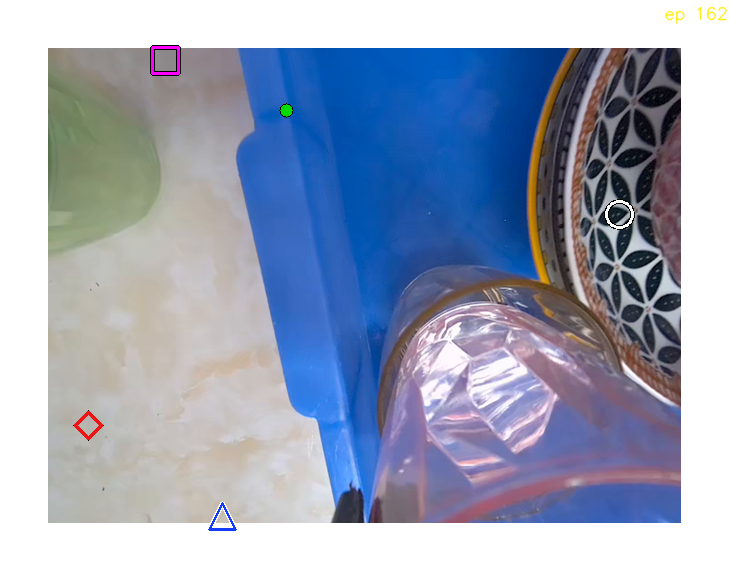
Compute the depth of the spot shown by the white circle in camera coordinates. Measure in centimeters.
About 19 centimetres.
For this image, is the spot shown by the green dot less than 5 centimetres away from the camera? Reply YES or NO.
NO.
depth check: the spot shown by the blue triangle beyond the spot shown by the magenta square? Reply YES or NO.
YES.
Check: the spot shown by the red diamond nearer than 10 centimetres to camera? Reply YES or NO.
NO.
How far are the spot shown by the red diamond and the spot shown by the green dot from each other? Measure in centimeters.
About 23 centimetres.
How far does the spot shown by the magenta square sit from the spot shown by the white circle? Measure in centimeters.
About 24 centimetres.
